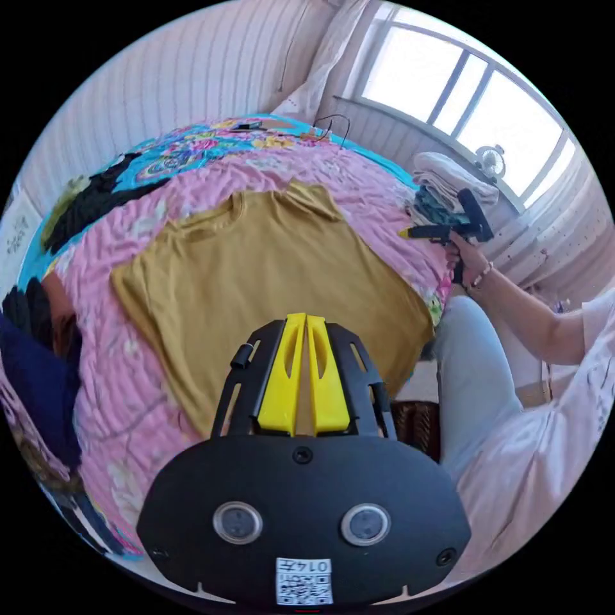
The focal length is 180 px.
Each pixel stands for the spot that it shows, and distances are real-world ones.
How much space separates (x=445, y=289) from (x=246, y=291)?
0.602 m

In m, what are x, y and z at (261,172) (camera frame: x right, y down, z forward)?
(-0.167, -0.493, 0.501)

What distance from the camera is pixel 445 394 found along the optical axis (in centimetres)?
34.9

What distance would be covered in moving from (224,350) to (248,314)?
7.4 cm

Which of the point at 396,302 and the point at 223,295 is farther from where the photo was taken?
the point at 396,302

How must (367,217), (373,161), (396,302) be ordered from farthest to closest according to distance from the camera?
(373,161)
(367,217)
(396,302)

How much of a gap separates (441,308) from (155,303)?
2.312 feet

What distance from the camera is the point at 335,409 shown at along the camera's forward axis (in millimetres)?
65

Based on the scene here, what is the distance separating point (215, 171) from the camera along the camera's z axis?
0.483 m

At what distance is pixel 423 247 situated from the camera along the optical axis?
0.517 metres

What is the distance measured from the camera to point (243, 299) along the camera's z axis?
0.312m

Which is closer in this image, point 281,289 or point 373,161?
point 281,289

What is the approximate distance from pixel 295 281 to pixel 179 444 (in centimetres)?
36.0

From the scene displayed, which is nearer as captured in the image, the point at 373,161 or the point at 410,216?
the point at 410,216

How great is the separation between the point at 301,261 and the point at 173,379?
13.04 inches

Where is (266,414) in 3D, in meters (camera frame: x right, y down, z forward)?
(-0.017, 0.039, 0.063)

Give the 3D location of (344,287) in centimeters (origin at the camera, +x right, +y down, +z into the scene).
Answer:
(7.4, -5.6, 37.2)

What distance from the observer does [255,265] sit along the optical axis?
1.143 feet

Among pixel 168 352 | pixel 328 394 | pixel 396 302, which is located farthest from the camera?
pixel 396 302

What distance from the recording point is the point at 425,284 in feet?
1.468

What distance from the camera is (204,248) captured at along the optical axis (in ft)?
1.114

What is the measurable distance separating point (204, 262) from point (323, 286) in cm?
25.4

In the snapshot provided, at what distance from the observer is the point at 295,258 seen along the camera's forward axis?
14.82 inches
